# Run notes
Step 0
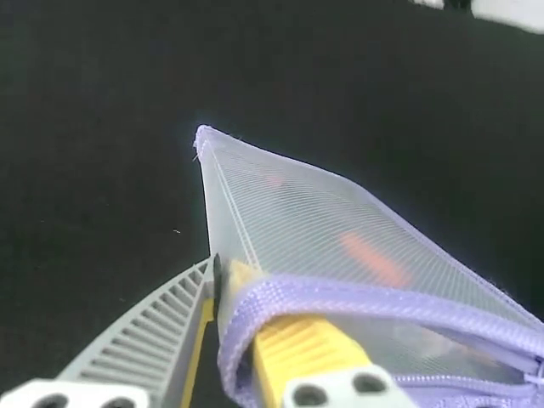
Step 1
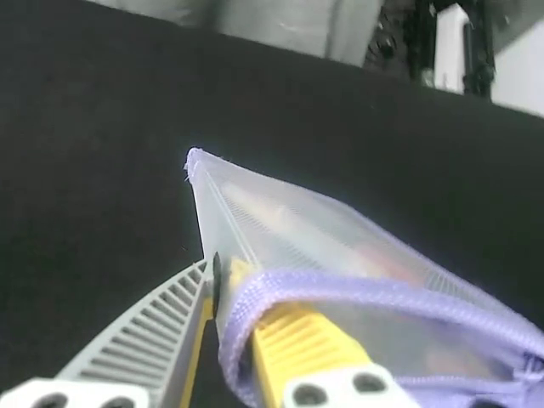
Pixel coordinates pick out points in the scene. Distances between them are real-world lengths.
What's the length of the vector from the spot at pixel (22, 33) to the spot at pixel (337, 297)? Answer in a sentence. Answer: The spot at pixel (22, 33) and the spot at pixel (337, 297) are 36.8cm apart.
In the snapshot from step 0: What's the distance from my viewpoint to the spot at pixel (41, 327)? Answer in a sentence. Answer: Seen from the camera, the spot at pixel (41, 327) lies at a depth of 26.7cm.
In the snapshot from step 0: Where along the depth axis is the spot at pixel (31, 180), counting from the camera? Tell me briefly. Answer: The depth at the spot at pixel (31, 180) is 27.6cm.
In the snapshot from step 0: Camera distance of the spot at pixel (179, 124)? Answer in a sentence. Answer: The image puts the spot at pixel (179, 124) at a depth of 29.7cm.
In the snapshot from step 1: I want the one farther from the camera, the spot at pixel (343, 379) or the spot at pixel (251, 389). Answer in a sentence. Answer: Between the spot at pixel (343, 379) and the spot at pixel (251, 389), the more distant from the lens is the spot at pixel (251, 389).
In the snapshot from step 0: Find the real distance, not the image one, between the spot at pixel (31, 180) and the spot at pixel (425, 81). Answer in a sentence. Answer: The distance from the spot at pixel (31, 180) to the spot at pixel (425, 81) is 32.1cm.
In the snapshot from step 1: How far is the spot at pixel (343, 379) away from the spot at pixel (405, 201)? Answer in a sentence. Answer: Measured in 3D, the distance from the spot at pixel (343, 379) to the spot at pixel (405, 201) is 30.2cm.
